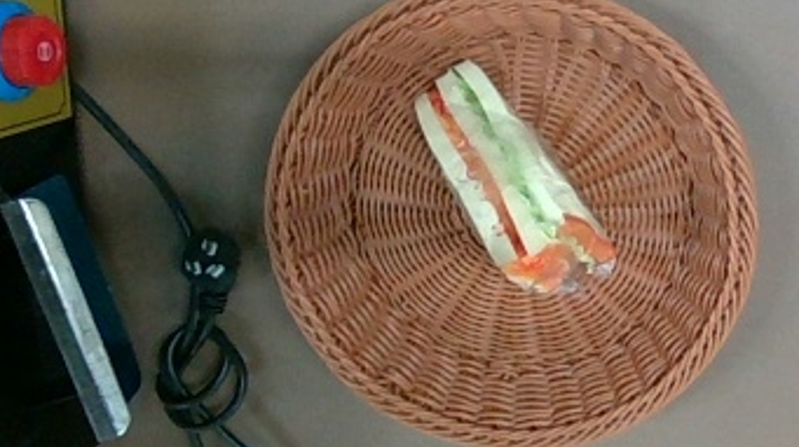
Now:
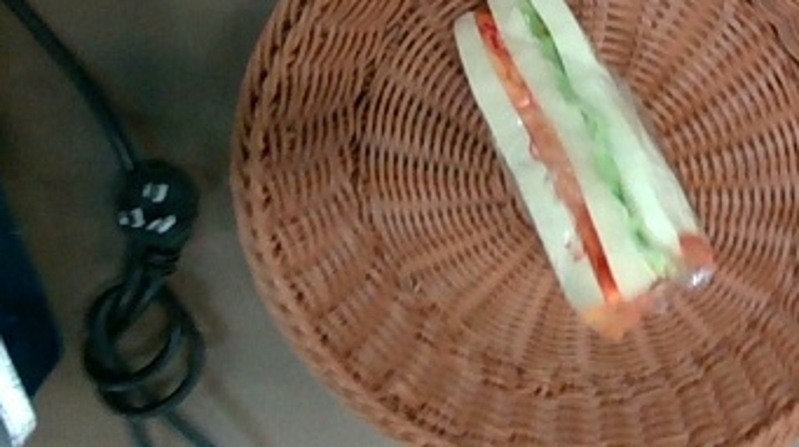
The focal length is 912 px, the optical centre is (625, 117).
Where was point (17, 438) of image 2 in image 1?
[119, 429]
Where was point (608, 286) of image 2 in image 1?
[520, 251]
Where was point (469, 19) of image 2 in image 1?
[424, 97]
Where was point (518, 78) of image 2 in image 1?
[458, 129]
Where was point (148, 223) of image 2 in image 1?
[205, 270]
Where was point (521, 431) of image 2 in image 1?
[490, 404]
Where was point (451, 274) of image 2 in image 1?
[429, 291]
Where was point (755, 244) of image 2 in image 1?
[646, 242]
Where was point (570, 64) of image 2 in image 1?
[492, 116]
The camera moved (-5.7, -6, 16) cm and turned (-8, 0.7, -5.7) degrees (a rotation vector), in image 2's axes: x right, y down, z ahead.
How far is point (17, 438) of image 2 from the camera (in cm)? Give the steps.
Same point in image 1: (119, 429)
Lens distortion: small
Corrected for the turn = (119, 429) rotated by (8, -0.7, 5.7) degrees = (100, 244)
Parallax in y = 244 - 438 = -194 px
Pixels from centre = 244 - 117 = 127 px
Depth = (focal length * move down - pixels from centre * move ahead) / parallax = (912 * (-6) - 127 * 16) / (-194) = (-5472 - 2032) / (-194) = -7504 / (-194) = 38.7 cm
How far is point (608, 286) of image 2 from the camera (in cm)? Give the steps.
Same point in image 1: (520, 251)
Lens distortion: small
Corrected for the turn = (520, 251) rotated by (8, -0.7, 5.7) degrees = (503, 112)
Parallax in y = 112 - 286 = -174 px
Pixels from centre = 112 - 117 = -5 px
Depth = (focal length * move down - pixels from centre * move ahead) / parallax = (912 * (-6) - (-5) * 16) / (-174) = (-5472 - (-80)) / (-174) = -5392 / (-174) = 31.0 cm
